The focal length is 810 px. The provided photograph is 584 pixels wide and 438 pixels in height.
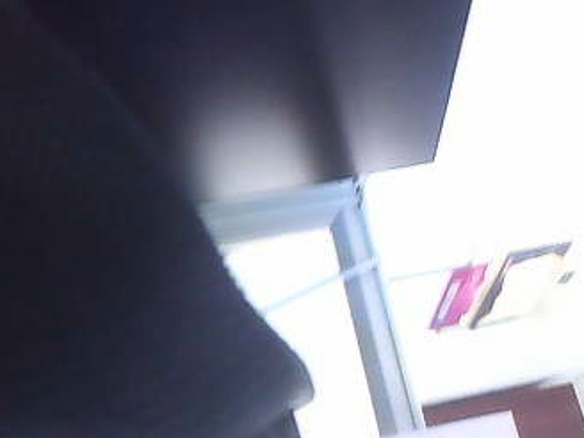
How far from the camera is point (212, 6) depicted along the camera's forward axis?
1.700ft

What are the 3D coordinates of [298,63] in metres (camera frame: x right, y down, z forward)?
(0.005, -0.108, 0.580)

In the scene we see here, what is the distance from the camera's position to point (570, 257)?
1.472 metres

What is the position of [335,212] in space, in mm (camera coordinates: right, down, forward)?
(47, -7, 886)

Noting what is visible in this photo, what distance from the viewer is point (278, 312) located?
0.846m

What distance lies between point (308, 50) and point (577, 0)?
368 millimetres

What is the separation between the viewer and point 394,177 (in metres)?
1.056

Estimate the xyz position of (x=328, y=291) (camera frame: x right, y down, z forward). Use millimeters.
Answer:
(38, 76, 855)

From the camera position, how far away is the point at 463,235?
49.96 inches

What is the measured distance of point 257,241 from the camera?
0.876 meters

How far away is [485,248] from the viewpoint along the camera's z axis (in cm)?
133.3

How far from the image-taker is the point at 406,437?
674mm

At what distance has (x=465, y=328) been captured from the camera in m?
1.725
